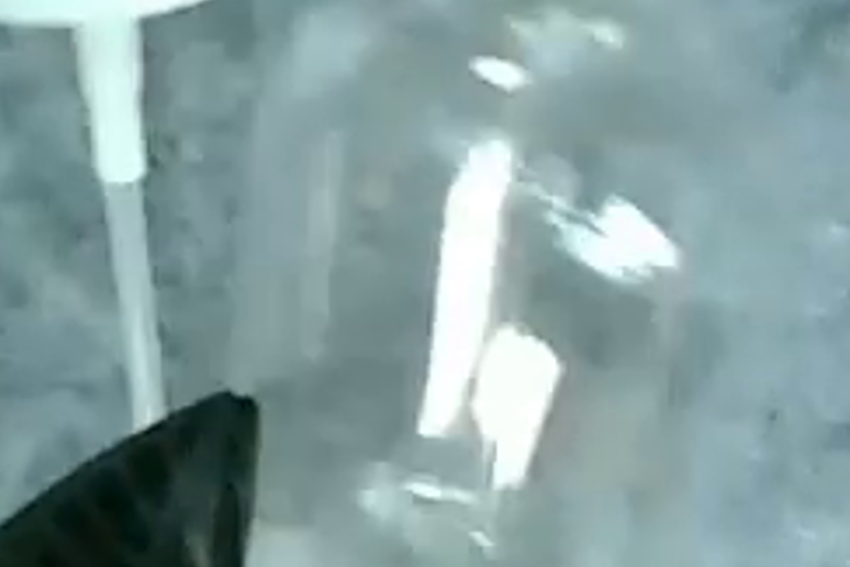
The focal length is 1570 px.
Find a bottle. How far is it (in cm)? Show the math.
Location: (470, 239)
Edges: (236, 343), (676, 371)
Size in pixels = √((676 − 236)² + (371 − 343)²) = 441 px
Real size ≈ 4.2 cm
Depth = focal length × real size / size in pixels = 1570 × 4.2 / 441 = 15.0 cm
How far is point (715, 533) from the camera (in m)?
0.156
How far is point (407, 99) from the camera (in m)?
0.138
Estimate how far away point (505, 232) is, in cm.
14.3
